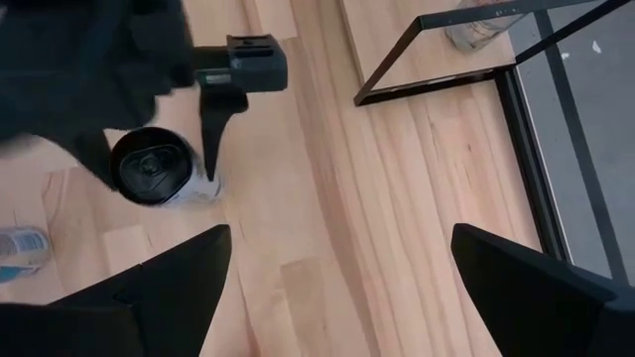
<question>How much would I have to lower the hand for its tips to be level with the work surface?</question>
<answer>~28 centimeters</answer>
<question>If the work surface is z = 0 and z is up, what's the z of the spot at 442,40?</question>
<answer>~5 centimeters</answer>
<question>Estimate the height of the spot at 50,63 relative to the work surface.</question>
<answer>~27 centimeters</answer>
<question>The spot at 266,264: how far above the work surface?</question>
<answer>~0 centimeters</answer>
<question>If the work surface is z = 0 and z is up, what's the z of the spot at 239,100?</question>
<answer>~19 centimeters</answer>
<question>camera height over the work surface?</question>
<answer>~39 centimeters</answer>
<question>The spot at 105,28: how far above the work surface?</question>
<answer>~26 centimeters</answer>
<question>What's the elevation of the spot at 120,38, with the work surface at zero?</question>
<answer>~26 centimeters</answer>
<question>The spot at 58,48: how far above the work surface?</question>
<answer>~26 centimeters</answer>
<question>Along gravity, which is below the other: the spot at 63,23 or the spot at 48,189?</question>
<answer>the spot at 48,189</answer>
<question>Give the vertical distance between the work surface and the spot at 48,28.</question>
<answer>~26 centimeters</answer>
